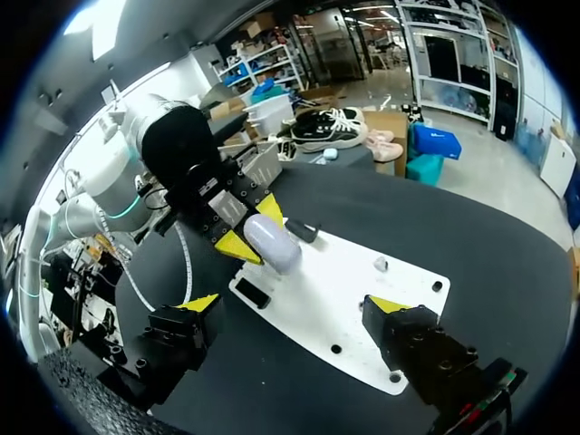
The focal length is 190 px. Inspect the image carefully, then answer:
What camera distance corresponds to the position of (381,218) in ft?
0.942

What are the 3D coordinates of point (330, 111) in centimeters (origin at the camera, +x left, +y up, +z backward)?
(-14.8, 47.6, -66.6)

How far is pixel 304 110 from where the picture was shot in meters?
2.110

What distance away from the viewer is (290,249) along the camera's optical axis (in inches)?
5.10

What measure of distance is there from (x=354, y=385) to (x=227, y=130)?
1482 mm

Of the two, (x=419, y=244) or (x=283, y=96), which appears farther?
(x=283, y=96)

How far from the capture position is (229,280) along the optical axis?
0.313 metres

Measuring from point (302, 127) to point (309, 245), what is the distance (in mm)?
575

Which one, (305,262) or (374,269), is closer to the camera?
(374,269)

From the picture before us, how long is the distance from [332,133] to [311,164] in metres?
0.277

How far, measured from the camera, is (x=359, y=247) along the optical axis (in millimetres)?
263

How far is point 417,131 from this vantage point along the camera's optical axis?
926mm

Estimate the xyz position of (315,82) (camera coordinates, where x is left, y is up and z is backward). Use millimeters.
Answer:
(-388, 2581, -2681)

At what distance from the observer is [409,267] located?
0.217m

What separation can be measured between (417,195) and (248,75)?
4269 millimetres

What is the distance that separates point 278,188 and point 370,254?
263mm

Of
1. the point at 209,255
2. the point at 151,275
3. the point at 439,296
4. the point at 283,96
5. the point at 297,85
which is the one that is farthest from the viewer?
the point at 297,85

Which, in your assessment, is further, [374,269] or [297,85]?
[297,85]

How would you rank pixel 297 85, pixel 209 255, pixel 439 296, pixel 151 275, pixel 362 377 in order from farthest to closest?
pixel 297 85 → pixel 151 275 → pixel 209 255 → pixel 439 296 → pixel 362 377

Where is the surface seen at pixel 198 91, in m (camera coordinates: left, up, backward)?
(2.409, 3.463, -3.483)

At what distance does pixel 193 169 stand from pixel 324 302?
219mm

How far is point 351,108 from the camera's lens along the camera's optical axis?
0.664m

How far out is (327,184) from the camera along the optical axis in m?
0.383
